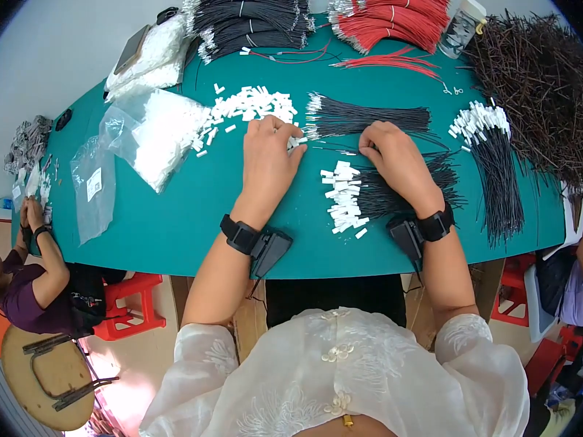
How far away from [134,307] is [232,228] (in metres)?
1.468

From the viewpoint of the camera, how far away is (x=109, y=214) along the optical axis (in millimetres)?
361

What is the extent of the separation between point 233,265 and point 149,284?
1.043 m

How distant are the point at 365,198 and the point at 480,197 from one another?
24.3 cm

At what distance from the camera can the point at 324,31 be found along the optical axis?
1.189ft

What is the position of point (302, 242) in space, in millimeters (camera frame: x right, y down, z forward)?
(17, 37, 343)

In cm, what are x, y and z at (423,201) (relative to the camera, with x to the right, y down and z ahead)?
(16.8, -2.2, 25.2)

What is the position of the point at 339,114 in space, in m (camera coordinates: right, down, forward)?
(0.081, -0.175, 0.342)

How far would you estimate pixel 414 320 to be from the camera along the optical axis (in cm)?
83.0

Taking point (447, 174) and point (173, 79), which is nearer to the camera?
point (447, 174)

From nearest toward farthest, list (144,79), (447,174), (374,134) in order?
1. (374,134)
2. (447,174)
3. (144,79)

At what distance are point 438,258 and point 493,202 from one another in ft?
0.671

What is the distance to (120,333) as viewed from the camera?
0.768 m

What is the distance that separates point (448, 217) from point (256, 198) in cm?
25.9

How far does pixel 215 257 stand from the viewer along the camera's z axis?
29.7 centimetres

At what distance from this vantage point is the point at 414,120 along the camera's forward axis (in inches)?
12.93

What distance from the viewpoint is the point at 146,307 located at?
3.267ft

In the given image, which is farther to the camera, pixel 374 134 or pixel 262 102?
pixel 262 102

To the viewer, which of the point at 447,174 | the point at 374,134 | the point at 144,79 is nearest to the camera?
the point at 374,134

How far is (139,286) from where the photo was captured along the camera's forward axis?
937 mm

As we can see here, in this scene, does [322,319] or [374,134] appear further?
[322,319]

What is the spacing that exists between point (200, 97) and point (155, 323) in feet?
4.042

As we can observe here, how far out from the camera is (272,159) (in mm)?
281
